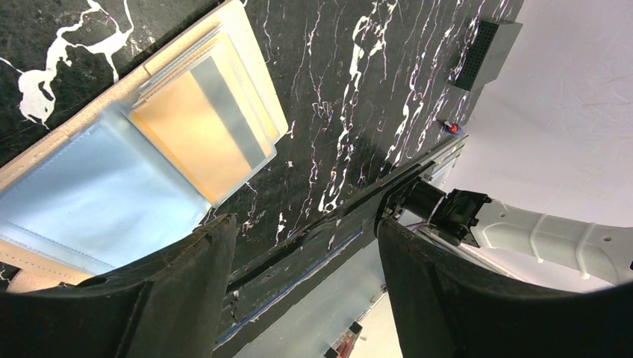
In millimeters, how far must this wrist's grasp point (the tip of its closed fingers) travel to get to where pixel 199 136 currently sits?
75

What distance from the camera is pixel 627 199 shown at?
0.610m

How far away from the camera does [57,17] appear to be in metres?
0.116

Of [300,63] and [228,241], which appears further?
[300,63]

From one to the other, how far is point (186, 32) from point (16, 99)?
7.2cm

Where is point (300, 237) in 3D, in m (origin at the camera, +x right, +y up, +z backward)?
(-0.012, -0.063, -0.368)

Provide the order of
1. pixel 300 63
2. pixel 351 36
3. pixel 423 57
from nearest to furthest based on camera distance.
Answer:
pixel 300 63
pixel 351 36
pixel 423 57

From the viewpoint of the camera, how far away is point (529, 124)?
674 millimetres

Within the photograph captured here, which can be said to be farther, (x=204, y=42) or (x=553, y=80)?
(x=553, y=80)

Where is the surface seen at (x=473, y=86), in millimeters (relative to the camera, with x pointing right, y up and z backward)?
(261, 152, -513)

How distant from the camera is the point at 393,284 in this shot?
119 millimetres

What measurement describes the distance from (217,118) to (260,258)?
0.184 metres

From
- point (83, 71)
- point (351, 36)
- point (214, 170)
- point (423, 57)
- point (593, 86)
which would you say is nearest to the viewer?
point (83, 71)

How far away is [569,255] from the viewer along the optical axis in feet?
1.374

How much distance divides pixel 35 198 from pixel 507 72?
2.572ft

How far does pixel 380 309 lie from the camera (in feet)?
3.459

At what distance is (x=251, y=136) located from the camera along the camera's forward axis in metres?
0.202

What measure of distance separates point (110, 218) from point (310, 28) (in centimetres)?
16.8

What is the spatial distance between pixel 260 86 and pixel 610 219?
0.781 metres

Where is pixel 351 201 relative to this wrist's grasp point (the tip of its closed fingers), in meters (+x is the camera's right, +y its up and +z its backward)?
(0.057, -0.008, -0.283)

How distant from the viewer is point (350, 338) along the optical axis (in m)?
0.882

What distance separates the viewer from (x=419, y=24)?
330mm

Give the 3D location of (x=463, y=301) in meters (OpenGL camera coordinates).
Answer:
(0.032, -0.025, -0.067)

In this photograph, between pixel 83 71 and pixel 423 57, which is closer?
pixel 83 71

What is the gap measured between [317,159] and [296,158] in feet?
0.109

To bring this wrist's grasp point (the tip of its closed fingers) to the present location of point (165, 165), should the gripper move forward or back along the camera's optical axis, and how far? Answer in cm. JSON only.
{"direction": "forward", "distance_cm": 2.3}

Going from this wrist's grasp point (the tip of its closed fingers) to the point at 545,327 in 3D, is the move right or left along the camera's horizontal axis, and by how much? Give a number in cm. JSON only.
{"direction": "right", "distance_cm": 3.8}
